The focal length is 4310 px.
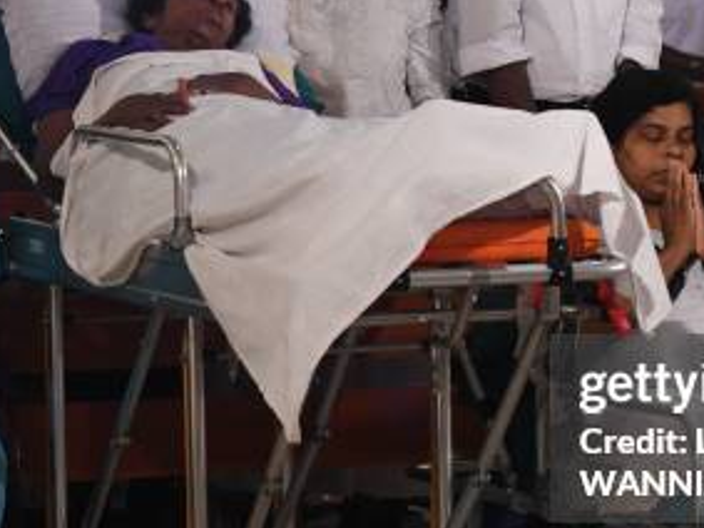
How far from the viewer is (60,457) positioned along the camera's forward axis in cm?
667

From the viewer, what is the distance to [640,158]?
656cm

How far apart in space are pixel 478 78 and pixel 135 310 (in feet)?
2.67

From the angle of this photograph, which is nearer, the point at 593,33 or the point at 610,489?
the point at 610,489

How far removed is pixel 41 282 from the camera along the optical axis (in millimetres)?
6702

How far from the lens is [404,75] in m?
7.80

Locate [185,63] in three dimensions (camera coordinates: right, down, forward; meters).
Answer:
(-0.25, -0.30, 6.37)

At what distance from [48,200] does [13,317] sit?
85cm

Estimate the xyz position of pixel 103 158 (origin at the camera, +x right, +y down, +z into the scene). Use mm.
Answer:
(-341, -145, 5916)

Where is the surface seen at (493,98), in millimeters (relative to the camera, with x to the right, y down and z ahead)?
(251, -293, 7643)

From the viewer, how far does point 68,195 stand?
5.98 meters

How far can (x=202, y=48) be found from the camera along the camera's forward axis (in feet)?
21.6

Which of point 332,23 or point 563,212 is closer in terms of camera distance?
point 563,212

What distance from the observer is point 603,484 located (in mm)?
6390

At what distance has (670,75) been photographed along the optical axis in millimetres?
6609

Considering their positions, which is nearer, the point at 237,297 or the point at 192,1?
the point at 237,297

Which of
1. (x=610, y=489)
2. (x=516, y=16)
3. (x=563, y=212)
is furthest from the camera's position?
(x=516, y=16)

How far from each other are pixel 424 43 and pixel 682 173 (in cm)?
138

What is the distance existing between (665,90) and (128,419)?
3.17 ft

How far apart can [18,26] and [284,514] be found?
91 cm

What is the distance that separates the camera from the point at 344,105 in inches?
303

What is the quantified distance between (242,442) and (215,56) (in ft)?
2.97

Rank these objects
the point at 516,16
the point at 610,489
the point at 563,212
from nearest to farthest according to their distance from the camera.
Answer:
the point at 563,212, the point at 610,489, the point at 516,16
